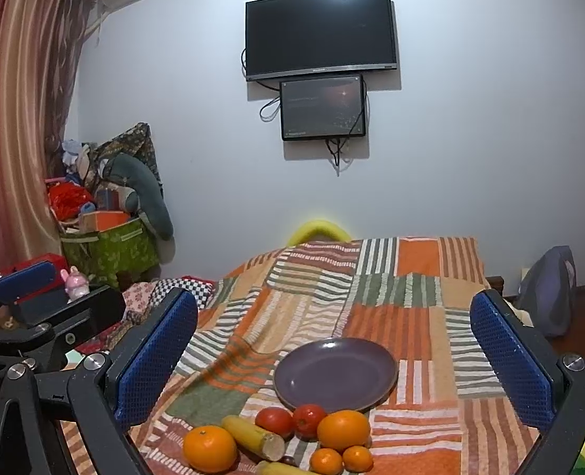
Which is farther away in this picture, point (x=217, y=345) or point (x=85, y=172)?
point (x=85, y=172)
Which of point (x=412, y=398) or point (x=387, y=215) is the shorter distance from the camera?
point (x=412, y=398)
Tell me if point (x=308, y=443) is nearer to the camera than 0.55 meters. Yes or no?
yes
Find the distance between point (x=443, y=50) and the camera. In m, please.
1.235 meters
Give me the direct distance from point (x=217, y=345) to point (x=412, y=398). In m, please.
0.381 meters
